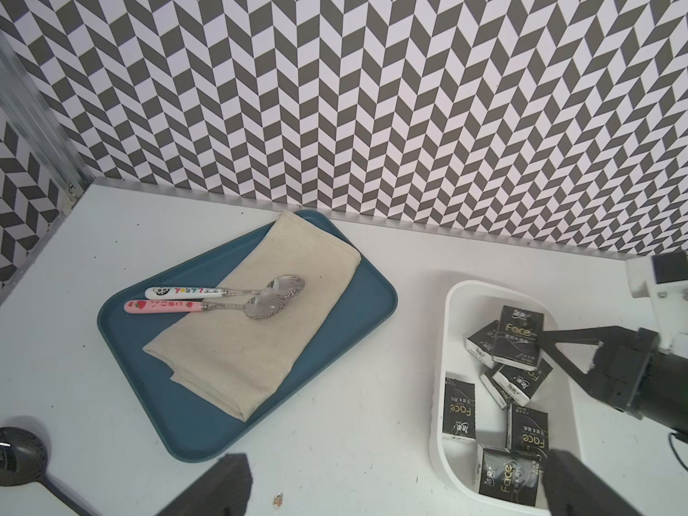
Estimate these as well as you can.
Estimate the depth separation of the white box seen at (474, 306) relative to the blue tray seen at (199, 418). (Unit: centimeters)
10.3 cm
Can you tell if the spot at (32, 79) is closer to the camera than the spot at (47, 515)?
No
How much distance separates the camera from the spot at (466, 212) (centimeters)?
54.0 cm
How far away does the spot at (92, 490) sit from the point where this was shot (centimeters)?
30.3 cm
